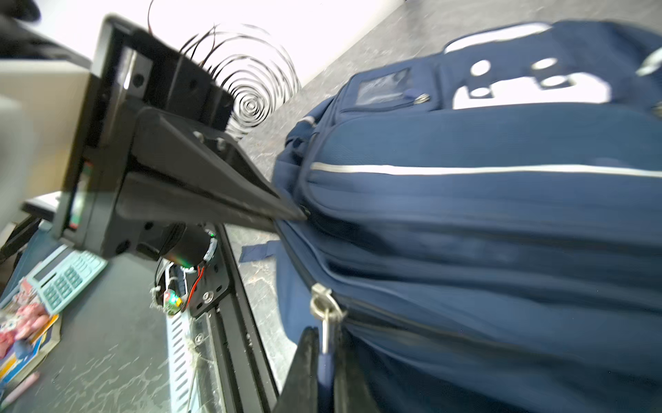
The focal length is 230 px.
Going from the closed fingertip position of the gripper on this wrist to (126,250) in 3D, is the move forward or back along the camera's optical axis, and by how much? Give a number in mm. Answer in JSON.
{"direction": "forward", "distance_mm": 24}

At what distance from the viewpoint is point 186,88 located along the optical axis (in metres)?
0.13

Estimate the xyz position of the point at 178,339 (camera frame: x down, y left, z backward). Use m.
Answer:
(0.178, 0.204, -0.325)

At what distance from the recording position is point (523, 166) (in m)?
0.12

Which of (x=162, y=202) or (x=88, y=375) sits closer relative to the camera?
(x=162, y=202)

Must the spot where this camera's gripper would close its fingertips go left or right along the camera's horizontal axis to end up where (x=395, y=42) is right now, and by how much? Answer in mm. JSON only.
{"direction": "right", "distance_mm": 163}

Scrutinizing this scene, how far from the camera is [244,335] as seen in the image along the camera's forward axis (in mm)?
294

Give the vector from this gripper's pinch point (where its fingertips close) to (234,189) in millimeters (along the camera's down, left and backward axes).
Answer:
(-57, 41, -15)

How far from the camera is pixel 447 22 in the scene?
1.572ft

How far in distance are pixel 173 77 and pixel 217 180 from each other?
63 millimetres

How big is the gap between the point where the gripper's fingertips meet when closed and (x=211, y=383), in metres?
0.27

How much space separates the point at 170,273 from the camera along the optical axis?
397 millimetres

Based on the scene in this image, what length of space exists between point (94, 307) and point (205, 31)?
1.868 feet

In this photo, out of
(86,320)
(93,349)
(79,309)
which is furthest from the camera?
(79,309)

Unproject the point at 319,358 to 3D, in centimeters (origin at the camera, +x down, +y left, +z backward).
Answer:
(4.4, 0.1, -7.1)

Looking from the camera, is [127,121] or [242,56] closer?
[127,121]

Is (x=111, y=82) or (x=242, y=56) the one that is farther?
(x=242, y=56)

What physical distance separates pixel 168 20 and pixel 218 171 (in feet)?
1.80

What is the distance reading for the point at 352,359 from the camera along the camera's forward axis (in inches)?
2.78

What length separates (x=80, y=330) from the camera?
42.5cm

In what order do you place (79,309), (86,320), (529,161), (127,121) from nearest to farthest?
(127,121) → (529,161) → (86,320) → (79,309)

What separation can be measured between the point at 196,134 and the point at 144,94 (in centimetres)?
2.8

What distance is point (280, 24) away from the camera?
55.6 centimetres

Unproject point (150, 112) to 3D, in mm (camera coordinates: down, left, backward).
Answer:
(-36, 72, -96)

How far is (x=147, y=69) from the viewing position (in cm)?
10.7

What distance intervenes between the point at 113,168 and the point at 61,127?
2.5cm

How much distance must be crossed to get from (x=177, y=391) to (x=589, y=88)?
50.1cm
